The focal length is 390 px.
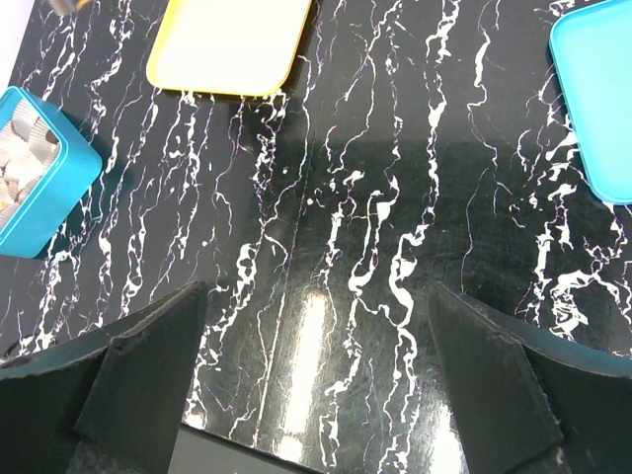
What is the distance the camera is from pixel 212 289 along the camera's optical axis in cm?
43.4

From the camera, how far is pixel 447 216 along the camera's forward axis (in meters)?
0.363

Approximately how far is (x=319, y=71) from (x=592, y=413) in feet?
1.463

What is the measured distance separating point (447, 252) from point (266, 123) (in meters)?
0.254

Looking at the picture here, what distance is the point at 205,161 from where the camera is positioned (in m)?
0.474

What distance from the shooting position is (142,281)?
0.471m

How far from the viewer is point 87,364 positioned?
7.5 centimetres

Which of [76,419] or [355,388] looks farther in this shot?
[355,388]

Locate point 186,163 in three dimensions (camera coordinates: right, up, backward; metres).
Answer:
(-0.168, 0.098, -0.484)

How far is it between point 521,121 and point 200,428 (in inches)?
17.44

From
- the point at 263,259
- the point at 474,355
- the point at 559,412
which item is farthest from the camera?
the point at 263,259

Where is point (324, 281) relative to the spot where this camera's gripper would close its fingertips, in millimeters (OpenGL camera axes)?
(6, -22, -242)

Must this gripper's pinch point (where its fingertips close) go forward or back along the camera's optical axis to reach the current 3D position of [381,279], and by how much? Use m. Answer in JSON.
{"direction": "forward", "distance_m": 0.223}

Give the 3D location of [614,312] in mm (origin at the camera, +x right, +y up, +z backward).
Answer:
(234, -57, -303)

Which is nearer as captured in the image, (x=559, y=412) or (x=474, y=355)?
(x=559, y=412)

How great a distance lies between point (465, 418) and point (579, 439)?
0.168 feet

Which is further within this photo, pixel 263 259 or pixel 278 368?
pixel 263 259

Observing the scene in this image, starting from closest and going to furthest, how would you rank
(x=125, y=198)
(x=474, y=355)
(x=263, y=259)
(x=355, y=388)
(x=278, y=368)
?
1. (x=474, y=355)
2. (x=355, y=388)
3. (x=278, y=368)
4. (x=263, y=259)
5. (x=125, y=198)

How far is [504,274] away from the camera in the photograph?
1.103 feet

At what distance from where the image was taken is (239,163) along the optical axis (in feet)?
1.495

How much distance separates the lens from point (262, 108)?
461 millimetres

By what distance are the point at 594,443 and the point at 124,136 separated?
59.3 centimetres

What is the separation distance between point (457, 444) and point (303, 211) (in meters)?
0.260

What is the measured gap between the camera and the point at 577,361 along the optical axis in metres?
0.071

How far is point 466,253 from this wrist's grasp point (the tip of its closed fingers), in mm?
242

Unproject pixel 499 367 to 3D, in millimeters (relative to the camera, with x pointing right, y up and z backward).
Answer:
(42, -30, -90)

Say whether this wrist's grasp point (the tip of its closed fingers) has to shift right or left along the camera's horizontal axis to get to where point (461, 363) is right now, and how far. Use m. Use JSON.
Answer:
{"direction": "right", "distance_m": 0.044}
